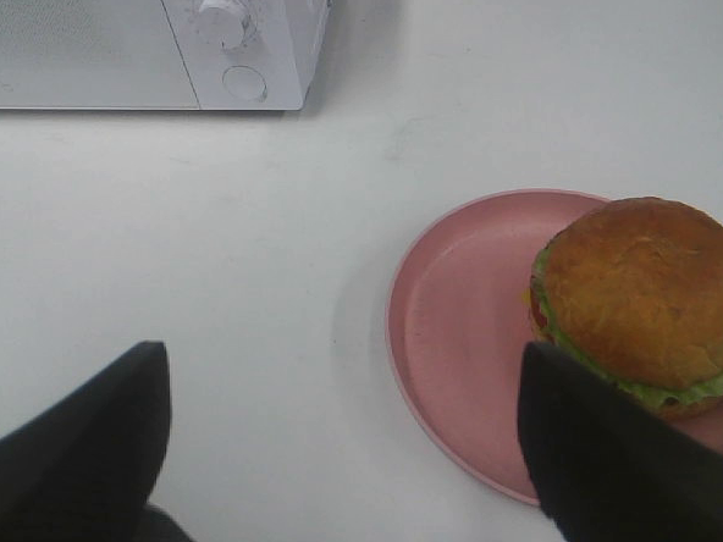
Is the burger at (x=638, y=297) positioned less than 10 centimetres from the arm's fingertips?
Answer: No
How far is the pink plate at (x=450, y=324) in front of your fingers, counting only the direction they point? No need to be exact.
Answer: 24 centimetres
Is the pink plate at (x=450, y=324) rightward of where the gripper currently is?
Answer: Yes
